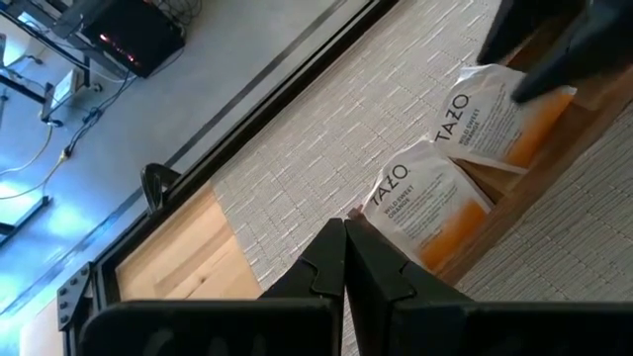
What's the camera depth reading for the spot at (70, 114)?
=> 2.84 metres
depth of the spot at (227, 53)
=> 2.12 metres
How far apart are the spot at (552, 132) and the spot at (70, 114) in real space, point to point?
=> 3.59 metres
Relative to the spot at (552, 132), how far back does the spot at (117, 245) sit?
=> 0.20 metres
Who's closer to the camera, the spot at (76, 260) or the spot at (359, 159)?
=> The spot at (359, 159)
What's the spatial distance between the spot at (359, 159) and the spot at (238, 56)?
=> 1.97 metres
